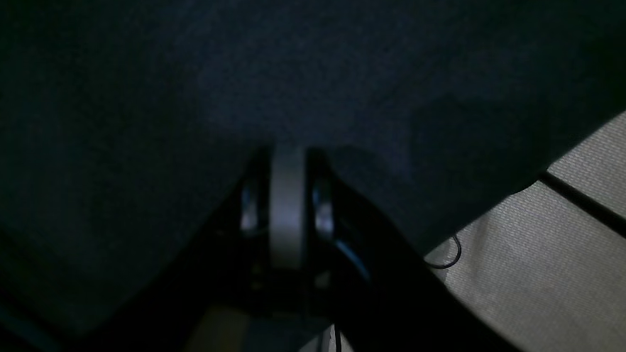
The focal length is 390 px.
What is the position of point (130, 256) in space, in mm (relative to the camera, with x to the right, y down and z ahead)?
(-78, 34, 160)

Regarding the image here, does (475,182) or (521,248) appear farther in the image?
(521,248)

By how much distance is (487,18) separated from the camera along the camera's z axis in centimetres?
12.6

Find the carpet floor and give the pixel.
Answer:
(621, 249)

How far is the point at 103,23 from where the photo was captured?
5.36 inches

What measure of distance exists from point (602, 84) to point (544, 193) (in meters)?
0.84

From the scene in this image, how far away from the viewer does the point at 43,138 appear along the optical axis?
0.492 ft

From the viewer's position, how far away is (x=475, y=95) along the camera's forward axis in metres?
0.13

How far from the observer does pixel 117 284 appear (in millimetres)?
165

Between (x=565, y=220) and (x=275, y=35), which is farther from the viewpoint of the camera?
(x=565, y=220)

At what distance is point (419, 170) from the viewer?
5.52 inches

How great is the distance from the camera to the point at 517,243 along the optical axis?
0.90m

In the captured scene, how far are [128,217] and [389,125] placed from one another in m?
0.11

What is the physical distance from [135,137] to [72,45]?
38 mm

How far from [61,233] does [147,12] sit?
9.9 cm

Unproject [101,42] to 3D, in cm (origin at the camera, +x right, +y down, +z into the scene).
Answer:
(-7.5, -4.7, 13.8)

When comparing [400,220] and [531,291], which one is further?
[531,291]

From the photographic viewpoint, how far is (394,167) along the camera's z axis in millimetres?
140
